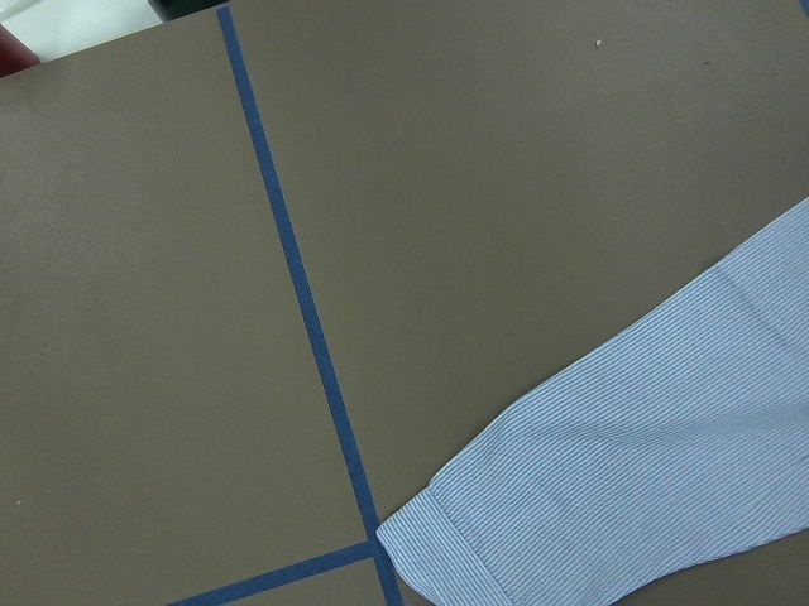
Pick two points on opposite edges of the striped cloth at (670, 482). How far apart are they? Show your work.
Real span ≈ 14.3 cm
Opposite edges: (584, 358), (722, 556)
Apparent span = √((722 − 584)² + (556 − 358)²) = 241 px
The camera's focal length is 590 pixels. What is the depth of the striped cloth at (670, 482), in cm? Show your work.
Depth = focal length × real span ÷ apparent span = 590 × 14.3 ÷ 241 = 35.0 cm
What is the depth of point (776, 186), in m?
0.393
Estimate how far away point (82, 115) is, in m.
0.428
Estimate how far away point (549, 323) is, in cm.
38.5
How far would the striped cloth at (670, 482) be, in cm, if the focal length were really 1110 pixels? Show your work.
Depth = focal length × real span ÷ apparent span = 1110 × 14.3 ÷ 241 = 65.9 cm
